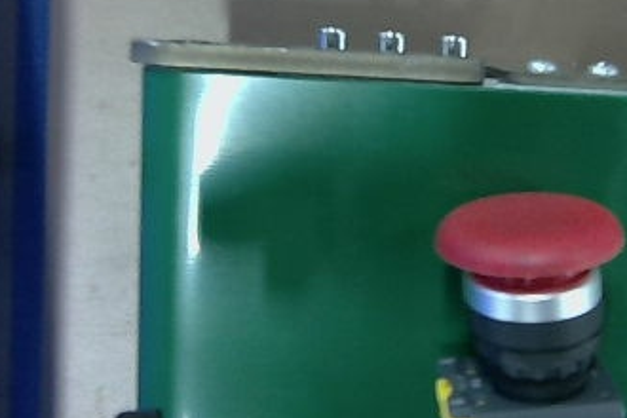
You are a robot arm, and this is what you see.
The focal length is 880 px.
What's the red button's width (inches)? 0.9
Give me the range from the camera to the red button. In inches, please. 7.9
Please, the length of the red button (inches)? 1.7
